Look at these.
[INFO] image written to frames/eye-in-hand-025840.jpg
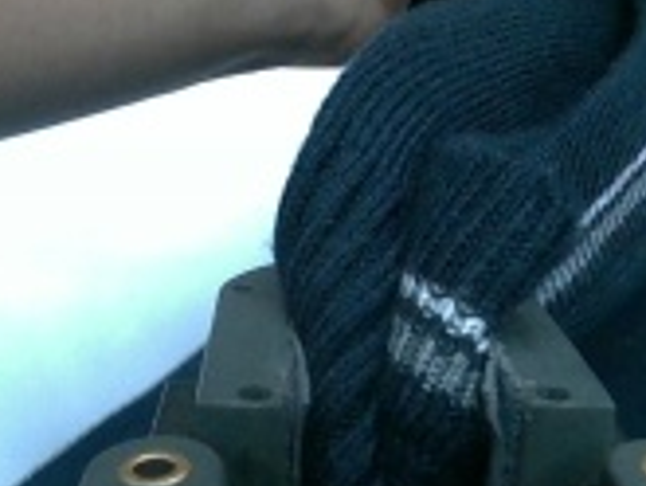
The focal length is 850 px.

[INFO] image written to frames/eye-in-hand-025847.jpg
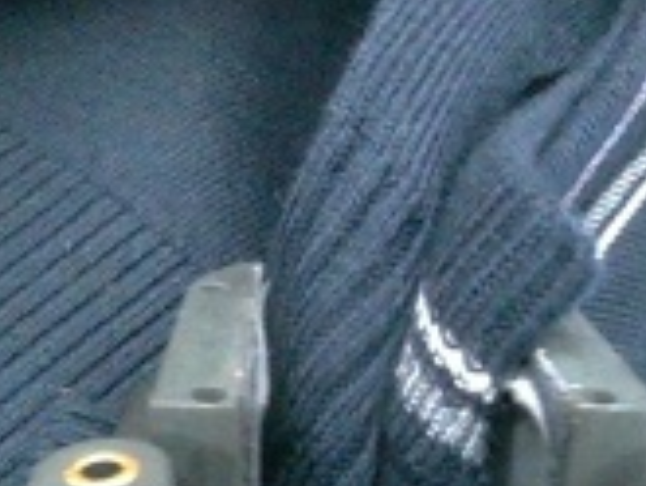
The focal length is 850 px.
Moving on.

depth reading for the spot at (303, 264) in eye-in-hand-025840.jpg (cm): 10
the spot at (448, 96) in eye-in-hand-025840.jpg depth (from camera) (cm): 12
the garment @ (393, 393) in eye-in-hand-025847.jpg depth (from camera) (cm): 10
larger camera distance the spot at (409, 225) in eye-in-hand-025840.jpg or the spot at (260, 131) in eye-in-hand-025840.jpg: spot at (260, 131) in eye-in-hand-025840.jpg
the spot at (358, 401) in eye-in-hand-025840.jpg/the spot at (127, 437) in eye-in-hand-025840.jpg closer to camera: spot at (358, 401) in eye-in-hand-025840.jpg
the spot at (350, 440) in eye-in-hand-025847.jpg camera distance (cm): 10
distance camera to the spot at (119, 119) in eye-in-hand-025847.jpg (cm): 18
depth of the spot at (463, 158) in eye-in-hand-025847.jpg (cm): 11
